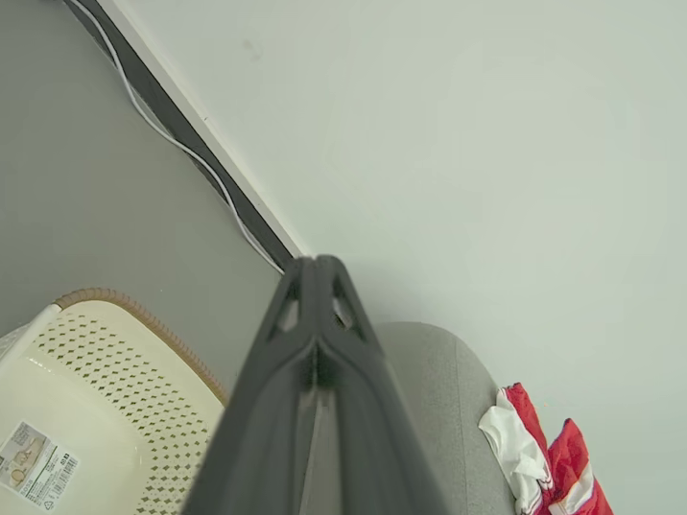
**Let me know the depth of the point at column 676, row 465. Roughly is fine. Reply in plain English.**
In this image, the depth of the point at column 676, row 465 is roughly 113cm.

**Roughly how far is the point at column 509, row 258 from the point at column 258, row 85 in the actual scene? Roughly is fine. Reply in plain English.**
In the real scene, the point at column 509, row 258 and the point at column 258, row 85 are separated by 46cm, point to point.

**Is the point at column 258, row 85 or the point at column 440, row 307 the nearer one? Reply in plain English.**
Of the point at column 440, row 307 and the point at column 258, row 85, the one nearer the lens is the point at column 258, row 85.

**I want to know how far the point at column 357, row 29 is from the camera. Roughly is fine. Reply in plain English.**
From where the picture was taken, the point at column 357, row 29 is about 55cm away.

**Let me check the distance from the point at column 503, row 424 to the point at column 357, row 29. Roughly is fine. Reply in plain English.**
In the real scene, the point at column 503, row 424 and the point at column 357, row 29 are separated by 52cm, point to point.

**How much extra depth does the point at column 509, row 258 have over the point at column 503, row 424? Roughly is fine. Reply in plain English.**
From the viewpoint, the point at column 509, row 258 is farther than the point at column 503, row 424 by approximately 14cm.

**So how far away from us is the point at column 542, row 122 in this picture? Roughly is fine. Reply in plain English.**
The point at column 542, row 122 lies at roughly 60cm from the camera.

